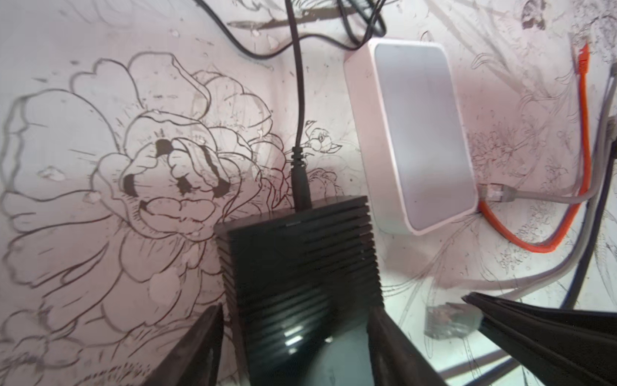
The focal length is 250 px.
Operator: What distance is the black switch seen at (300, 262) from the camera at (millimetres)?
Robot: 91
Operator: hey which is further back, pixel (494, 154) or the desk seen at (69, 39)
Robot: pixel (494, 154)
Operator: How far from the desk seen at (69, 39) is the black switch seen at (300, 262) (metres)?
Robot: 0.118
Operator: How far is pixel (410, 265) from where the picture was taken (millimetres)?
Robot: 166
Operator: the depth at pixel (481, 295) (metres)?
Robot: 0.158
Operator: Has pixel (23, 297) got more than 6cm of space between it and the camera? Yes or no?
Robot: yes
